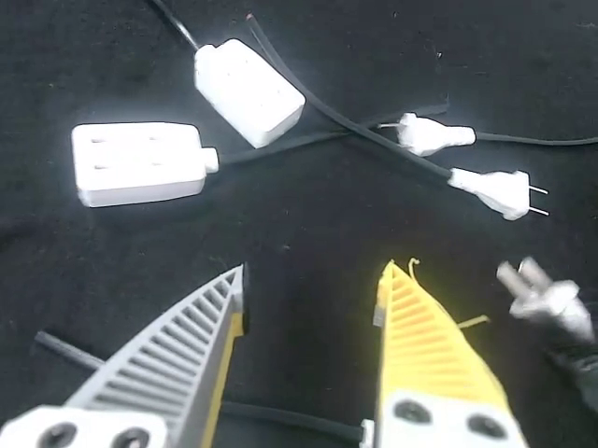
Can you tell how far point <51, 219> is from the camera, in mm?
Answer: Around 171 millimetres.
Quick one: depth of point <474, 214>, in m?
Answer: 0.214 metres from the camera.
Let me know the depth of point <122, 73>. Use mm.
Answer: Maybe 201 millimetres.
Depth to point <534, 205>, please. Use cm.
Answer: The camera is 22.4 centimetres from point <534, 205>.
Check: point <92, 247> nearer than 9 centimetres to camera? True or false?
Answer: false
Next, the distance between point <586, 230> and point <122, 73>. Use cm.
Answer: ~24.7 centimetres
